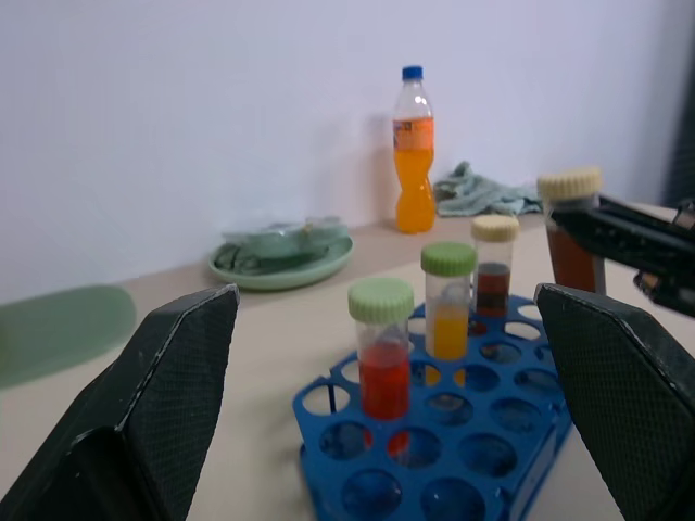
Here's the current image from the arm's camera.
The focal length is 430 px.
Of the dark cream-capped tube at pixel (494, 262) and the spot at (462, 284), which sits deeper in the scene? the dark cream-capped tube at pixel (494, 262)
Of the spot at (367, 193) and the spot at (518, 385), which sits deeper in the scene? the spot at (367, 193)
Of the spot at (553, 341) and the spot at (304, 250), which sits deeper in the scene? the spot at (304, 250)
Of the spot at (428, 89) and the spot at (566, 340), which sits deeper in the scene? the spot at (428, 89)
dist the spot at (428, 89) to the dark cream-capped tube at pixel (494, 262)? 51.2cm
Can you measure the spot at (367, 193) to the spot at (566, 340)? 66.2cm
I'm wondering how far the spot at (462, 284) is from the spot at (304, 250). 30.4cm
